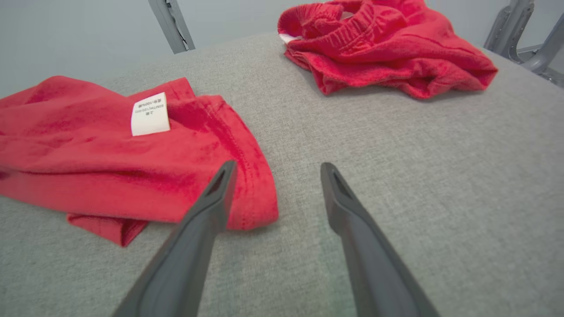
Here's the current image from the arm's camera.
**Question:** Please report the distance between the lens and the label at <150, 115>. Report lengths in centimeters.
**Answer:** 15.3 centimeters

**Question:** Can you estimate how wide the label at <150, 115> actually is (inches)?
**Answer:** 1.1 inches

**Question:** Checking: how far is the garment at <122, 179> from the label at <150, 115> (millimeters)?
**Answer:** 50 millimeters

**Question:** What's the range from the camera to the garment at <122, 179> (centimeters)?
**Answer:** 13.1 centimeters

